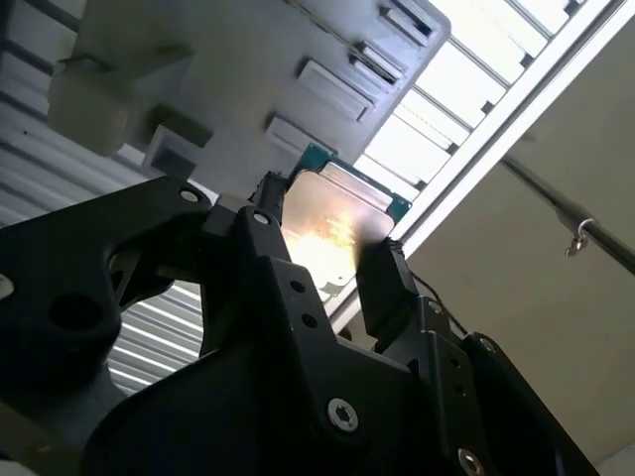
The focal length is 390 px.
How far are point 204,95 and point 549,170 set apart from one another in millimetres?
1215

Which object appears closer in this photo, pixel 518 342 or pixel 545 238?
pixel 545 238

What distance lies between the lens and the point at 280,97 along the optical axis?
11.62 inches

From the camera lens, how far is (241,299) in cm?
9.0

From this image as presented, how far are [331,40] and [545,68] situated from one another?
0.163 metres

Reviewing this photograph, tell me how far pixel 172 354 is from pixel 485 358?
16.42 inches

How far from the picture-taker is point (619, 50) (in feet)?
3.383

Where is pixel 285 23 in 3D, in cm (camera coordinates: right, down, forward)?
(-2.2, -14.8, 26.9)

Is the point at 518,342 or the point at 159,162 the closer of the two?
the point at 159,162

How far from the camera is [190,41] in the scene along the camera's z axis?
27.4cm

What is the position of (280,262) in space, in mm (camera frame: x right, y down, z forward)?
(-8, 6, 90)

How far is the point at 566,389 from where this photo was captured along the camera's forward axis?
1739mm

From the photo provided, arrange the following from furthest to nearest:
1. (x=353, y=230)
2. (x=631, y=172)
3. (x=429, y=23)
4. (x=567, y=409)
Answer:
(x=567, y=409) > (x=631, y=172) > (x=429, y=23) > (x=353, y=230)

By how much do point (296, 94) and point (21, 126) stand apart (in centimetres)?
22.1

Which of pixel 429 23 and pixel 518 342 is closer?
pixel 429 23

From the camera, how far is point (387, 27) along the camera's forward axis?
0.884 ft

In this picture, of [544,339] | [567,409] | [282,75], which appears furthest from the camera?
[567,409]

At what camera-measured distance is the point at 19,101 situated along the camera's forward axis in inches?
11.79

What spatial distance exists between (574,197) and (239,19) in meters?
1.322

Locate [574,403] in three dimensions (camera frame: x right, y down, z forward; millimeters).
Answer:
(1201, 772, 1806)

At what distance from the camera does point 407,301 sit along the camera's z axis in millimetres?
127

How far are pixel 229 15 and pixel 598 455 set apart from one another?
2746mm

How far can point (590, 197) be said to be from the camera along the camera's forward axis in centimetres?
125.0
